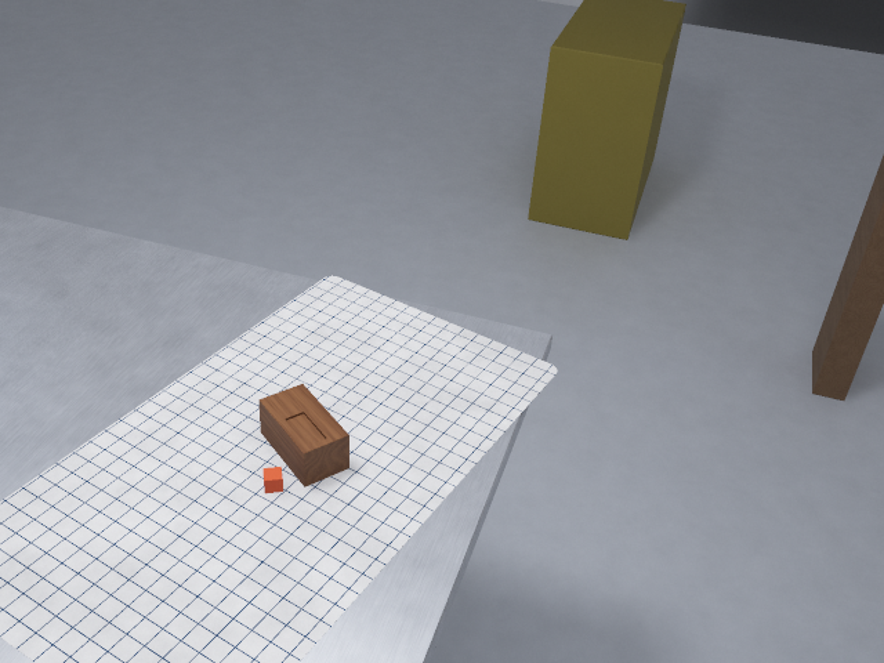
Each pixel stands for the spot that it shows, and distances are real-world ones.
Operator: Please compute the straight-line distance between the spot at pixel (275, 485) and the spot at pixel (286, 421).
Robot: 7.4 centimeters
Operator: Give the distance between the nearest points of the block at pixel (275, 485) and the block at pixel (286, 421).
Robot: 1.6 centimeters
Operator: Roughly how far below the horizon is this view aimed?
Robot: 35°
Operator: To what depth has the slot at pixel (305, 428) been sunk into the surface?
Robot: 0.3 centimeters
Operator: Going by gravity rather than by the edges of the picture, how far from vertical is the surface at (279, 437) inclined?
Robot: 1°
